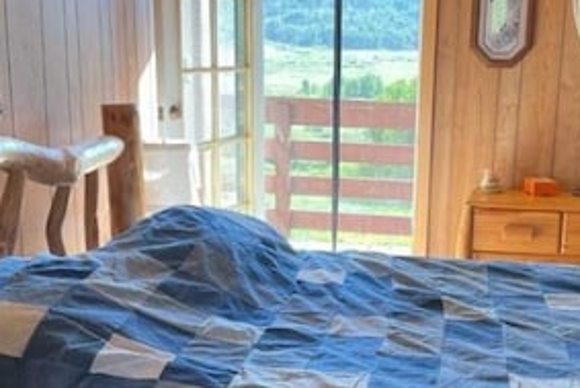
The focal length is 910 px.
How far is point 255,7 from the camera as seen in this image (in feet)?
14.0

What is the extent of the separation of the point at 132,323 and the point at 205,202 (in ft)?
6.82

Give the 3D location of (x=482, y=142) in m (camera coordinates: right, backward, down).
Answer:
(0.90, -4.25, -0.24)

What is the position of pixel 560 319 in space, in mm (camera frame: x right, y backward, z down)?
(682, -2243, 314)

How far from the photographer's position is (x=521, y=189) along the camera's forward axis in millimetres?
4151

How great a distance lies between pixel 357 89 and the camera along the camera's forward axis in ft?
16.9

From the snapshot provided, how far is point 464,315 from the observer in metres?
2.27

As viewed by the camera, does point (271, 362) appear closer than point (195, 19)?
Yes

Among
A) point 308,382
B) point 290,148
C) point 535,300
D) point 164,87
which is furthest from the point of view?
point 290,148

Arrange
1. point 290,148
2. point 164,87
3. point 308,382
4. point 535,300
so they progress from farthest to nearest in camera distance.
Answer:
point 290,148, point 164,87, point 535,300, point 308,382

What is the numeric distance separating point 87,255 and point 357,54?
3.13 m

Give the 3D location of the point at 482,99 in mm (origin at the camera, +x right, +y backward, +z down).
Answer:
(895, -4230, -436)

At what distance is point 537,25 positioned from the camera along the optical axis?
162 inches

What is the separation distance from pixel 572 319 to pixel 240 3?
8.05ft

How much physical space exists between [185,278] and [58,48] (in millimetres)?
1237

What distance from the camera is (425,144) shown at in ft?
14.1

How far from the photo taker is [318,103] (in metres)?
5.25

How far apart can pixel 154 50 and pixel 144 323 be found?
6.79ft

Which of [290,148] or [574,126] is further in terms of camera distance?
[290,148]

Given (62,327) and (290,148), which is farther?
(290,148)

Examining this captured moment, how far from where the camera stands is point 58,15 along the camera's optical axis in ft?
10.3

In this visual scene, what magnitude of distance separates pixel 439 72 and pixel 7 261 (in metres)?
2.58

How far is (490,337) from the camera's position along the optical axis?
2.10 metres
